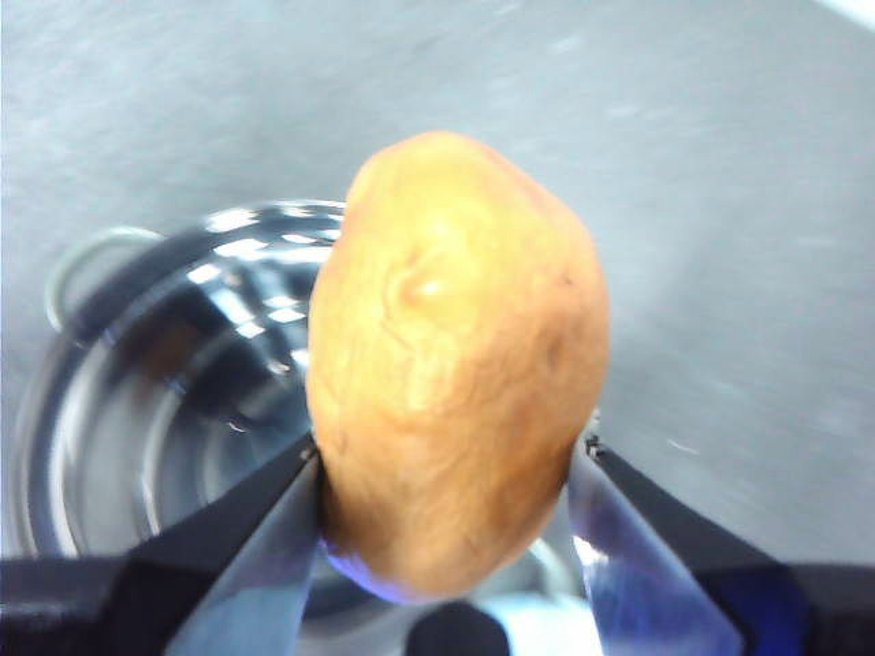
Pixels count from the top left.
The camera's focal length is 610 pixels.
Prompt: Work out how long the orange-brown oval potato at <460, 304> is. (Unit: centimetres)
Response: Measured end to end, the orange-brown oval potato at <460, 304> is approximately 8.3 centimetres.

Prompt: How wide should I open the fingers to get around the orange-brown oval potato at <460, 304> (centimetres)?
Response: The true width of the orange-brown oval potato at <460, 304> is 5.6 centimetres.

